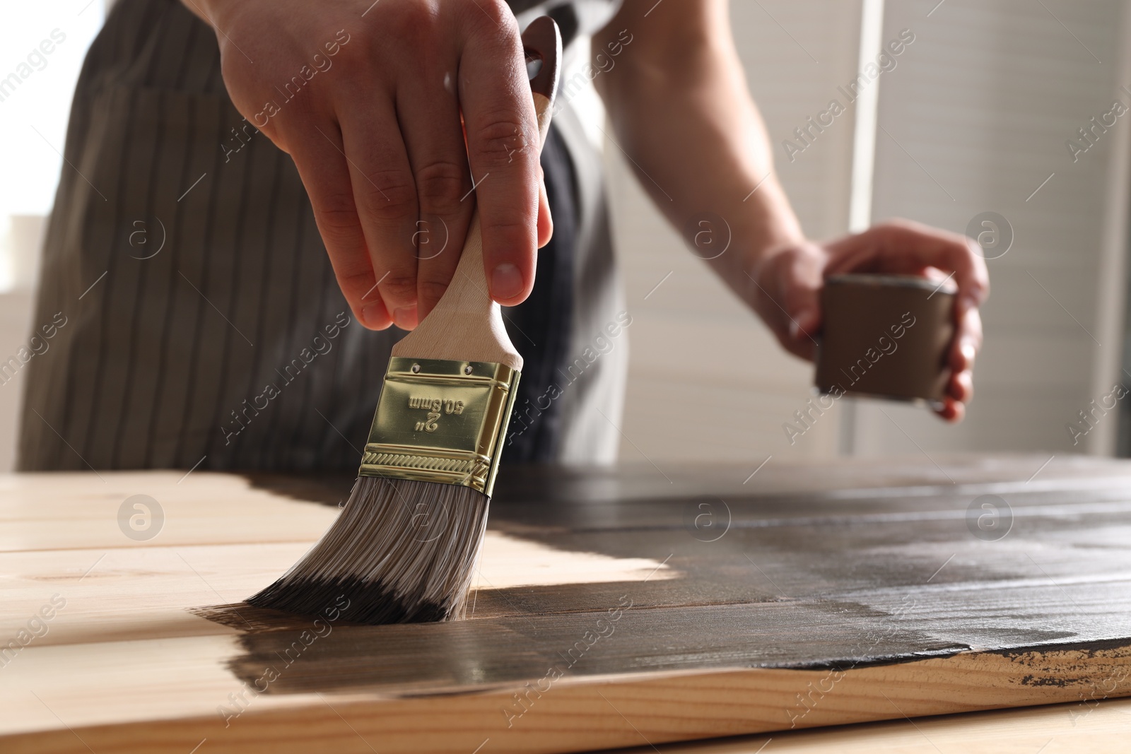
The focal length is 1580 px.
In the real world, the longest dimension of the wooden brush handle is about 0.13 m.
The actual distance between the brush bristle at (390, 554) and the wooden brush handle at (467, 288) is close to 0.10 m.
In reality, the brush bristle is 0.06 m wide.
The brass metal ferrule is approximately 0.06 m in width.
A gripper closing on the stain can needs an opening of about 0.07 m.
